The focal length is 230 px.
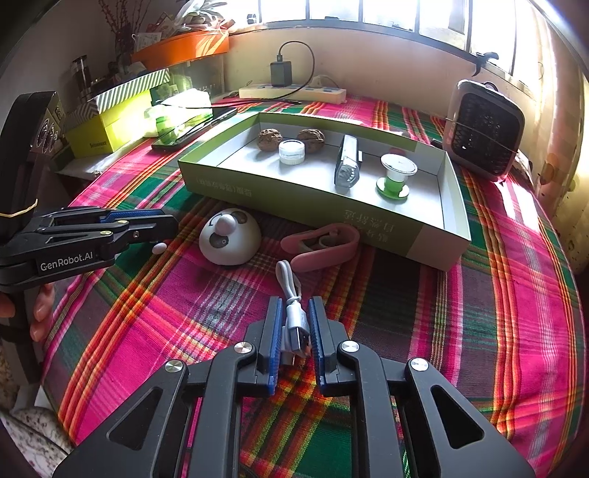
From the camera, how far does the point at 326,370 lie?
0.070 metres

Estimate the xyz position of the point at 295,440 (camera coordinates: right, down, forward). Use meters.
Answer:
(0.002, 0.095, 0.081)

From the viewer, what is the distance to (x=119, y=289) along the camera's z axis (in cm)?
13.7

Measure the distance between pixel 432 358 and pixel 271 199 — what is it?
0.153 metres

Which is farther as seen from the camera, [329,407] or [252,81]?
[252,81]

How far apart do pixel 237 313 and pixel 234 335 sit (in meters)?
0.014

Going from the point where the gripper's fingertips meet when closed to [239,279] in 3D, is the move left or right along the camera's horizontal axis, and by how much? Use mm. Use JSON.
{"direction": "left", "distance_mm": 36}

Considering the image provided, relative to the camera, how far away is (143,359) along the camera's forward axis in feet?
0.345

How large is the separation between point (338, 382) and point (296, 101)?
0.506 meters

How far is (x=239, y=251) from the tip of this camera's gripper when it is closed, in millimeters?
52

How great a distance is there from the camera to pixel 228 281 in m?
0.142

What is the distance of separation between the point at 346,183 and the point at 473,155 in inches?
8.54

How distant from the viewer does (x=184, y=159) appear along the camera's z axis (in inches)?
7.11

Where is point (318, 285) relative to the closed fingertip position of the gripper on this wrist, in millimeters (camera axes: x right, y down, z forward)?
(15, -12, 10)

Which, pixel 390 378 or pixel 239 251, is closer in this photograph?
pixel 390 378

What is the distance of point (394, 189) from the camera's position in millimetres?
189

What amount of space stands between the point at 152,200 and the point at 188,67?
0.460 m

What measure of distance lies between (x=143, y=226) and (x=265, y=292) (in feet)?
0.316

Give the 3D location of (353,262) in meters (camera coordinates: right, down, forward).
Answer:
(0.042, 0.011, 0.150)

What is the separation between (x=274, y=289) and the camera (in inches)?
5.46

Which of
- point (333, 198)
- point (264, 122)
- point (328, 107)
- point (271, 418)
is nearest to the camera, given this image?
point (271, 418)

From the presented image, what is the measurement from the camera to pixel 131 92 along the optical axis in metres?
0.284

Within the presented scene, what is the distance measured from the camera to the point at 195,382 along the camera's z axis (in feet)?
0.203

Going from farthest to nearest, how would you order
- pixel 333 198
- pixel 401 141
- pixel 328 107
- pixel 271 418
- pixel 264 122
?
pixel 328 107 → pixel 264 122 → pixel 401 141 → pixel 333 198 → pixel 271 418

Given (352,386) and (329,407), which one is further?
(329,407)

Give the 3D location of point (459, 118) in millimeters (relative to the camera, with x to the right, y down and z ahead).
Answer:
(224, -172, 205)

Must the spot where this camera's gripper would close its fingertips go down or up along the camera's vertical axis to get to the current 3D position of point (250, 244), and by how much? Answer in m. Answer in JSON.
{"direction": "up", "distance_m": 0.038}
